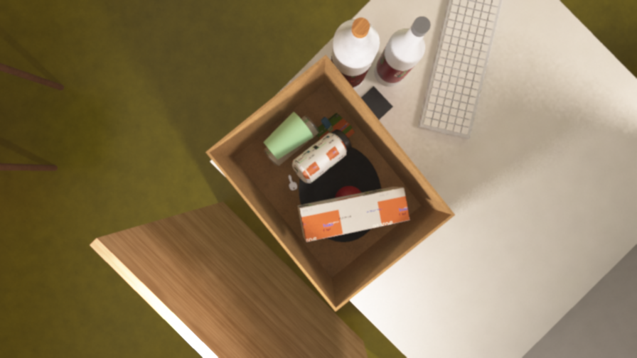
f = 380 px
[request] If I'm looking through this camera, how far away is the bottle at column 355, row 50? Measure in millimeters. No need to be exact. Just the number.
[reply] 693
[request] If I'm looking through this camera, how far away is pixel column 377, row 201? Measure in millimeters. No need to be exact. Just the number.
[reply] 781
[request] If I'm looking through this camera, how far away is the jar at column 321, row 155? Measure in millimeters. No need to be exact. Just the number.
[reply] 793
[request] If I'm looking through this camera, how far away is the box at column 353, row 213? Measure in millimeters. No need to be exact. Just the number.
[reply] 775
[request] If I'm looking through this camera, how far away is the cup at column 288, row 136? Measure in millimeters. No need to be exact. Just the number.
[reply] 820
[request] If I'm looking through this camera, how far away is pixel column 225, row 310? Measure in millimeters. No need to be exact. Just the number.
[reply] 968
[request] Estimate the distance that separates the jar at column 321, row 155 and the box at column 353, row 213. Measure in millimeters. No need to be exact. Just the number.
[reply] 136
